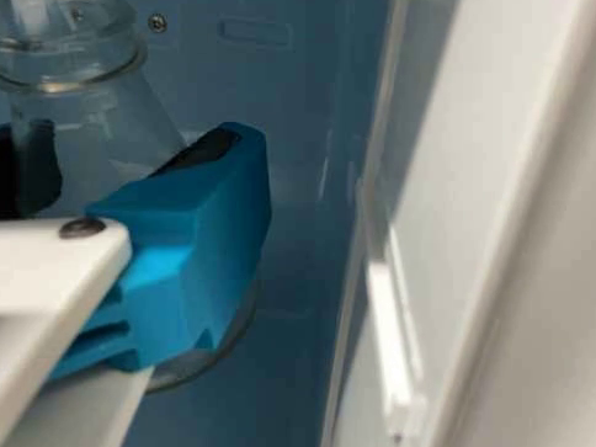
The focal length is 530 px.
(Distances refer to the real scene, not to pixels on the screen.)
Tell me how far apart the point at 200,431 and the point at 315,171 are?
0.441 ft

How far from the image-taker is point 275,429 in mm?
244

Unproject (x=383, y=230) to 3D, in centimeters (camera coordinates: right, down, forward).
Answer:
(1.6, 0.1, 9.9)

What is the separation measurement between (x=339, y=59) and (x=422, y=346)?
0.636ft

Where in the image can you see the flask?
(83, 117)

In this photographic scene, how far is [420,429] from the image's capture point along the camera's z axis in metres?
0.067

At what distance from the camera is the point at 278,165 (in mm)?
271

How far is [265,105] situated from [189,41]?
4.2 centimetres

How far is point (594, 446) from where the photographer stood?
54 mm

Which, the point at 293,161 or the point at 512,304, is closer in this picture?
the point at 512,304

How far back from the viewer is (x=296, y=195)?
0.279m

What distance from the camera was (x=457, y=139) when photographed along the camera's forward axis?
6.3 cm

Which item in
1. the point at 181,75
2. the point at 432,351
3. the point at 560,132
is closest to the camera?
the point at 560,132

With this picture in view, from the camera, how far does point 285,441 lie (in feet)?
0.785

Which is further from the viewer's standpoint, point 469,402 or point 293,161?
point 293,161

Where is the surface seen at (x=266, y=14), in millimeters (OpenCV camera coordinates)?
(-13, -90, 235)

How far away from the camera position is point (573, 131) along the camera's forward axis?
0.146 feet
